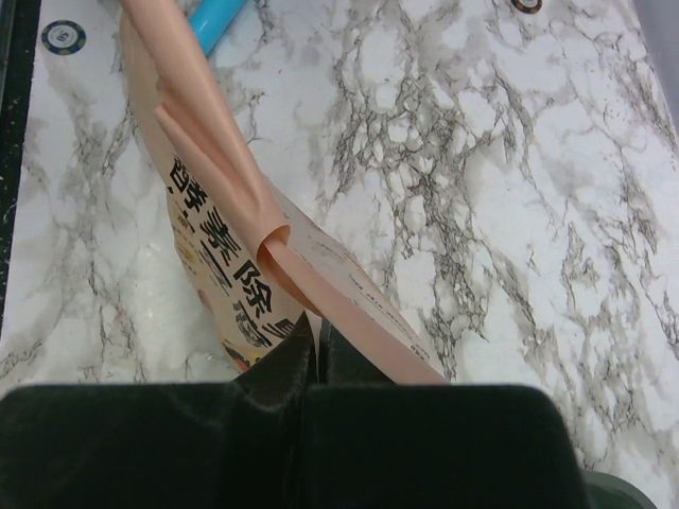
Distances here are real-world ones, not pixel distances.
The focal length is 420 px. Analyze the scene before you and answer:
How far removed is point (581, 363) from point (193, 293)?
14.73 inches

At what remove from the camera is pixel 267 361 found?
0.305 ft

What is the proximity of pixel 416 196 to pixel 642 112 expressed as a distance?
0.316 metres

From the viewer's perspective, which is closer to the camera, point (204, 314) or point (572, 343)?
point (204, 314)

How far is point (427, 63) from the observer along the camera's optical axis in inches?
18.48

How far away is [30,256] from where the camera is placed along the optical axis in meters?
0.357

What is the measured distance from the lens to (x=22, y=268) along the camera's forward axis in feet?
1.162

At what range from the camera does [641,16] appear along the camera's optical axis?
1.767 feet

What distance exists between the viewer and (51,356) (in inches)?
13.37

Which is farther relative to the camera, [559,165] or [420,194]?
[559,165]

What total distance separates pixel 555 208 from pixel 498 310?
0.135 meters

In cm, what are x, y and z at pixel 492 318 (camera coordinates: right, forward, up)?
(14.5, 40.1, -6.0)

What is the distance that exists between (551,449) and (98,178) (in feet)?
1.431

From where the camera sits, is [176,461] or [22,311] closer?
[176,461]

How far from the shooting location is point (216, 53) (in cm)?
43.5

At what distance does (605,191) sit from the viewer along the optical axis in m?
0.459

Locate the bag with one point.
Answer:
[228, 217]

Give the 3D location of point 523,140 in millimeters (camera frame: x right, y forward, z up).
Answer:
(202, 461, 129)
